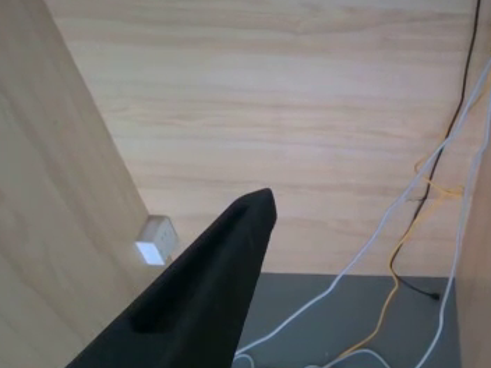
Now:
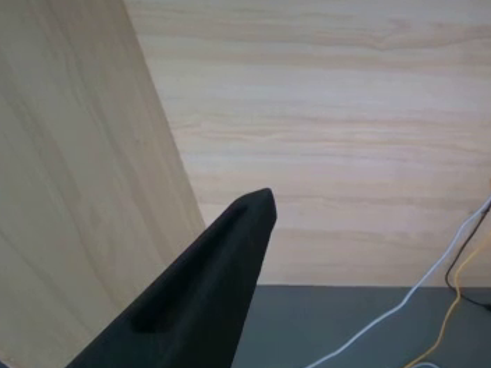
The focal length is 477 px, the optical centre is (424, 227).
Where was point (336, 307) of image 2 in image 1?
[282, 293]
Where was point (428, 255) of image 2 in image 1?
[372, 243]
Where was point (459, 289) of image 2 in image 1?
[406, 278]
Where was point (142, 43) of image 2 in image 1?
[60, 25]
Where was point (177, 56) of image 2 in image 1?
[97, 38]
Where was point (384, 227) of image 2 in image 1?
[324, 214]
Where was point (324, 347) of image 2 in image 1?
[265, 332]
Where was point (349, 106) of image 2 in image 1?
[272, 91]
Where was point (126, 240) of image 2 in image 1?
[37, 217]
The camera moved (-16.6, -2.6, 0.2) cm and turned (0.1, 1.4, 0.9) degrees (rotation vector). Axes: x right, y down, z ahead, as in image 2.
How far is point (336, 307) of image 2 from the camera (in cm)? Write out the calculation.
In image 1: (282, 293)
Lens distortion: small
Corrected for the turn = (282, 293) rotated by (-0.1, -1.4, -0.9) degrees = (270, 297)
Shift in x = 270 − 336 = -66 px
Pixels from centre = 270 − 424 = -154 px
Depth = (focal length × move right − pixels from centre × move ahead) / shift = (477 × (-16.6) − (-154) × 0.2) / (-66) = (-7918.2 − (-30.8)) / (-66) = -7887.4 / (-66) = 119.5 cm
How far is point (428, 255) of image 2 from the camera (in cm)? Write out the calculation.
In image 1: (372, 243)
Lens distortion: small
Corrected for the turn = (372, 243) rotated by (-0.1, -1.4, -0.9) degrees = (360, 245)
Shift in x = 360 − 428 = -68 px
Pixels from centre = 360 − 424 = -64 px
Depth = (focal length × move right − pixels from centre × move ahead) / shift = (477 × (-16.6) − (-64) × 0.2) / (-68) = (-7918.2 − (-12.8)) / (-68) = -7905.4 / (-68) = 116.3 cm
